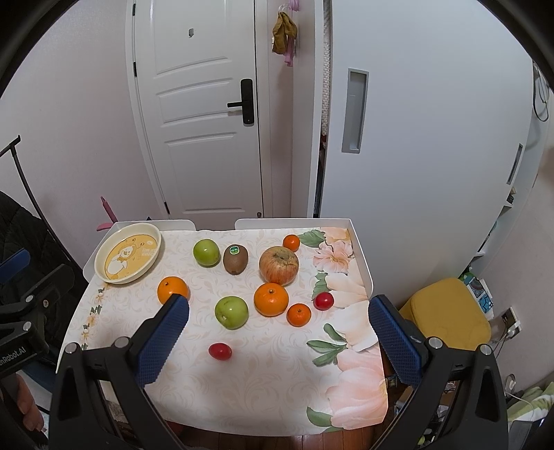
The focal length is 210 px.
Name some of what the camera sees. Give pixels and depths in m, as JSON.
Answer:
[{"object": "yellow plate", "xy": [128, 254], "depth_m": 0.435}, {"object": "kiwi", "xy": [235, 259], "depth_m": 0.398}, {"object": "table", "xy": [340, 277], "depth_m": 0.396}, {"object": "yellow stool", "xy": [447, 312], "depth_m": 0.605}, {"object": "red apple", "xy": [279, 265], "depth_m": 0.350}]

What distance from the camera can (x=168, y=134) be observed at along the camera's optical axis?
1107mm

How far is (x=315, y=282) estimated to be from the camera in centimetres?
39.1

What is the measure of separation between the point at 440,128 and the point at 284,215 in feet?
4.05

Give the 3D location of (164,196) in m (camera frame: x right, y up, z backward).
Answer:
(-0.846, 0.299, -1.411)

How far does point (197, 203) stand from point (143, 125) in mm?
710

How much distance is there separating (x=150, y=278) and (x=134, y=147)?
45.08 inches

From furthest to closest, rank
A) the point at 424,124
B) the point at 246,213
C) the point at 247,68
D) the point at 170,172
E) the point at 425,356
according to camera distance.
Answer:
the point at 246,213, the point at 170,172, the point at 247,68, the point at 424,124, the point at 425,356

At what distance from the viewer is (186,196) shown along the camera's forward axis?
56.09 inches

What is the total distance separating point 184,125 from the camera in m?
1.08

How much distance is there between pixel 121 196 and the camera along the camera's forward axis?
3.256ft

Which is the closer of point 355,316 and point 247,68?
point 355,316

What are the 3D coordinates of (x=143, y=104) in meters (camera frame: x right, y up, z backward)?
(-0.841, 0.825, -0.942)

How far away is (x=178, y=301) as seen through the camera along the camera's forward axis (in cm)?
9.5

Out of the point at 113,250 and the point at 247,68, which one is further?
the point at 247,68

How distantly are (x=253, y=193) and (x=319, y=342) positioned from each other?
1.23 metres

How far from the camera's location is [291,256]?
0.37 metres

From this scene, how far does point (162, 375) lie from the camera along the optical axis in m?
0.25
